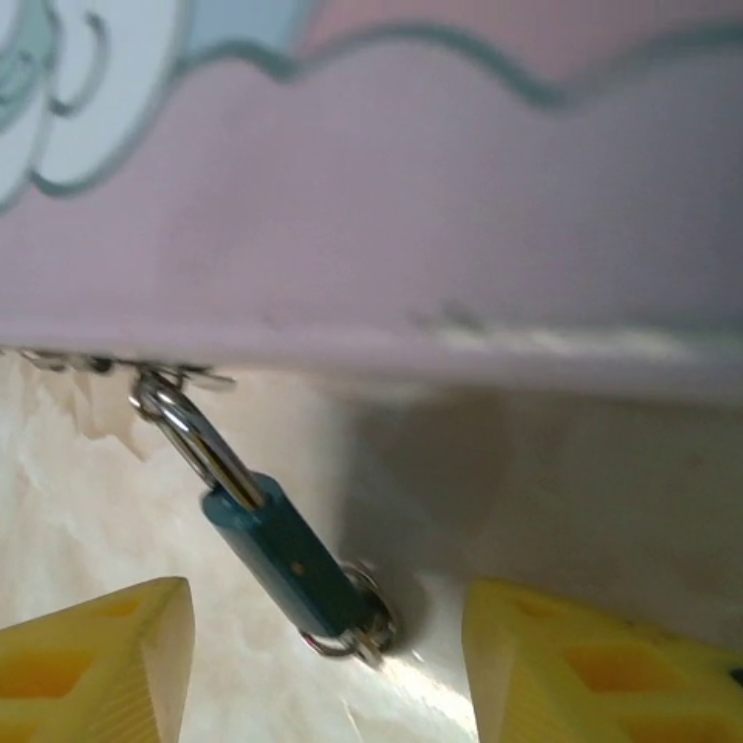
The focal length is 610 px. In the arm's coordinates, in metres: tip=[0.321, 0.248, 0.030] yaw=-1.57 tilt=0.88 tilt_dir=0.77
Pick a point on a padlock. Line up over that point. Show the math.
Padlock: pixel (280, 550)
Spot straight below the gripper: (330, 607)
Gap right in the image ≈ -0.001 m
Gap up in the image ≈ 0.009 m
Image right, in the arm's axes = (cos(yaw), sin(yaw)) = (cos(-1.57), sin(-1.57)) = (0.001, -1.000)
Image up, in the arm's axes = (-sin(yaw), cos(yaw)) = (1.000, 0.001)
Move = gap right · image right + gap up · image up = -0.001 · (0.001, -1.000) + 0.009 · (1.000, 0.001) = (0.009, 0.001) m
Target = tip + move = (0.321, 0.248) + (0.009, 0.001) = (0.330, 0.249) m
Length of the move = √(0.009² + 0.001²) = 0.009 m
Lined up to begin with (within 0.02 m)? 0.009 < 0.02, so yes
